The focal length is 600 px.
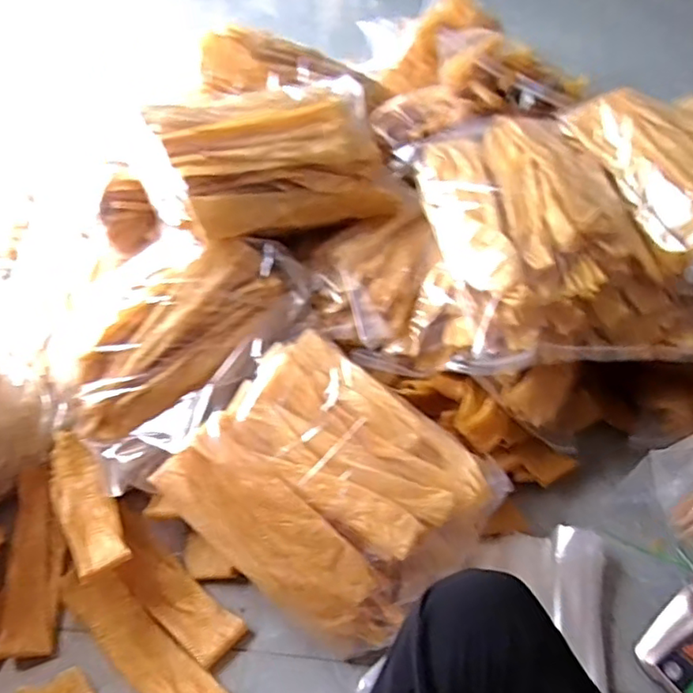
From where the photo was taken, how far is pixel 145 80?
185.1cm

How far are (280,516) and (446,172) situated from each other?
63.6 cm

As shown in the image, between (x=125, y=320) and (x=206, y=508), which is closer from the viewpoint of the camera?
(x=206, y=508)

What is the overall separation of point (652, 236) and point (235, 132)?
678 millimetres

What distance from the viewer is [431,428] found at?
840mm

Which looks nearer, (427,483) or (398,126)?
(427,483)

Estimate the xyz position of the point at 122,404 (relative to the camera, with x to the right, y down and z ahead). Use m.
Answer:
(-0.342, 0.093, 0.925)

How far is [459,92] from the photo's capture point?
1.234 m

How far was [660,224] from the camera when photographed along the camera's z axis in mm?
883

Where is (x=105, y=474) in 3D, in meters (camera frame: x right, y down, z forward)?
(-0.367, 0.198, 0.910)

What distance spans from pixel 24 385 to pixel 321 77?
2.687ft

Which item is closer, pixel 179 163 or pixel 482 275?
pixel 482 275

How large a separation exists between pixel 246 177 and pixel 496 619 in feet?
2.646

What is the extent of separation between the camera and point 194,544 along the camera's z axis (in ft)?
3.043

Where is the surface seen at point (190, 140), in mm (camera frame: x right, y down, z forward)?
(-253, -332, 1034)

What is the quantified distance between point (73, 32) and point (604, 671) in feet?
7.977

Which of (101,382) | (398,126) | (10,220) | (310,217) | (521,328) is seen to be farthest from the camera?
(10,220)

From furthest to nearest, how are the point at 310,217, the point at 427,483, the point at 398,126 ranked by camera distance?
1. the point at 398,126
2. the point at 310,217
3. the point at 427,483

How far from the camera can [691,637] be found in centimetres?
73.6

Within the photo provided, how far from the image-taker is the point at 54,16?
2.348 metres

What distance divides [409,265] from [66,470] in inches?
26.35

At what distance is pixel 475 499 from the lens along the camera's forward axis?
2.520ft

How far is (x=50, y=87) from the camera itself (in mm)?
1719
